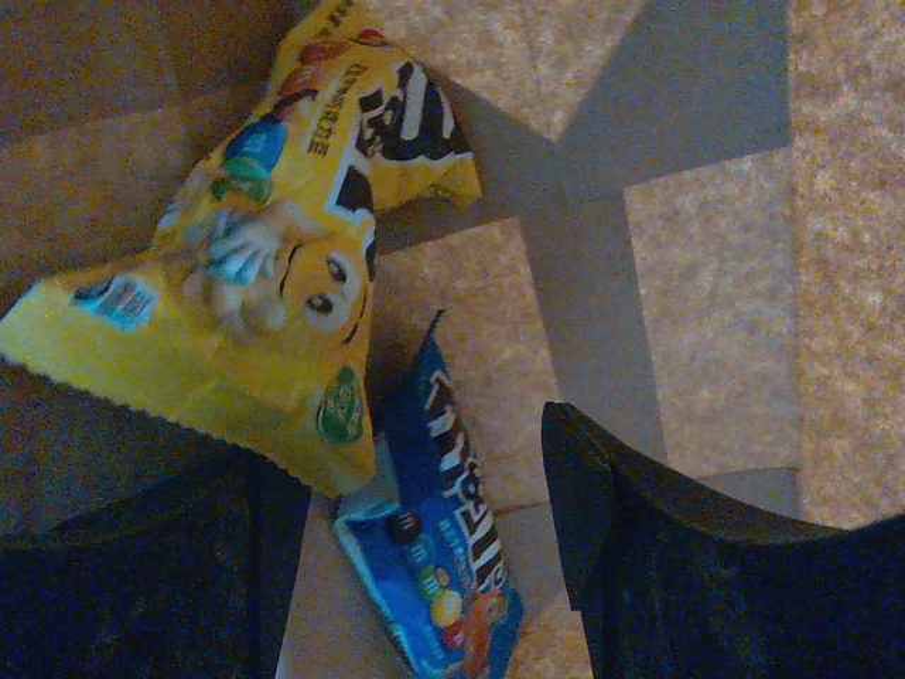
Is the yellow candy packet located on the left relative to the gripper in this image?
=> yes
